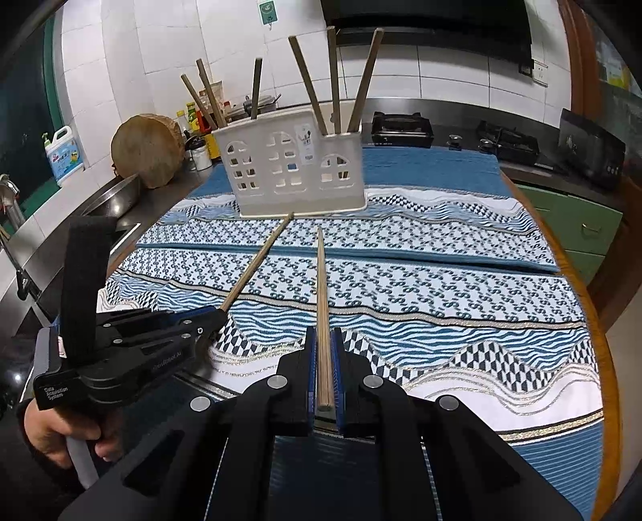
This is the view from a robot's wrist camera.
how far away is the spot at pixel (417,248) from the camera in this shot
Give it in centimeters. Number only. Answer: 24.7
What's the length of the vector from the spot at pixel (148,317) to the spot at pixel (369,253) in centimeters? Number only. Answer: 22.2
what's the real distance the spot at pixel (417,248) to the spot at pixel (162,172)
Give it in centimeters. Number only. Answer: 86.2
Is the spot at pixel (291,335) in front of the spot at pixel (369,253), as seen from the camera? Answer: Yes.
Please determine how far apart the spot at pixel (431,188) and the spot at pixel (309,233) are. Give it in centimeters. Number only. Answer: 21.2
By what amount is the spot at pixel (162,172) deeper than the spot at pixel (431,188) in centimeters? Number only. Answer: 34.6
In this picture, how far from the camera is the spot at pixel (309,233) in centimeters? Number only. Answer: 30.2
